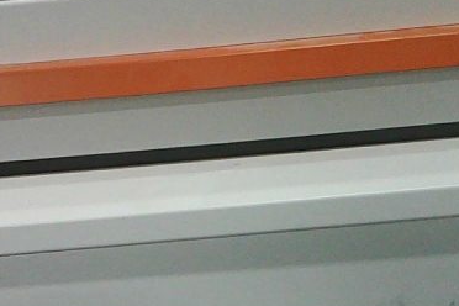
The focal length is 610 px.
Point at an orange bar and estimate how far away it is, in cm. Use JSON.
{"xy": [188, 67], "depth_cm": 36.0}
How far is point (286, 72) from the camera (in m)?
0.362
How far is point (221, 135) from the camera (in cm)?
39.9
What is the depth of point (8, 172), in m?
0.411
